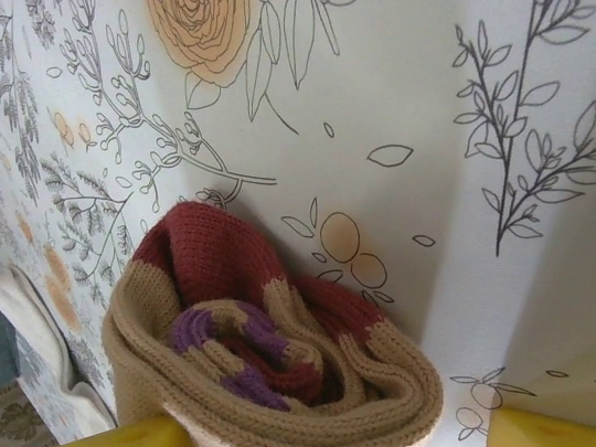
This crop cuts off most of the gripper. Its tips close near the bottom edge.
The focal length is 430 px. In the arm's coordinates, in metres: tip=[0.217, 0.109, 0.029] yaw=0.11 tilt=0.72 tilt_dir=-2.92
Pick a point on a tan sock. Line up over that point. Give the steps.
Tan sock: at (279, 386)
Going straight down, the gripper lands at: (342, 428)
Offset right in the picture ≈ -0.010 m
Offset up in the picture ≈ 0.011 m
Picture right, in the arm's axes = (cos(yaw), sin(yaw)) = (cos(0.11), sin(0.11)) = (0.994, 0.110)
Picture up, in the arm's axes = (-sin(yaw), cos(yaw)) = (-0.110, 0.994)
Move = offset right * picture right + offset up * picture up = -0.010 * (0.994, 0.110) + 0.011 * (-0.110, 0.994) = (-0.011, 0.010) m
New position = tip + move = (0.217, 0.109) + (-0.011, 0.010) = (0.206, 0.119) m
Distance to move = sqrt((-0.011)^2 + 0.010^2) = 0.015 m
Lined up to begin with (within 0.02 m)? 0.015 < 0.02, so yes
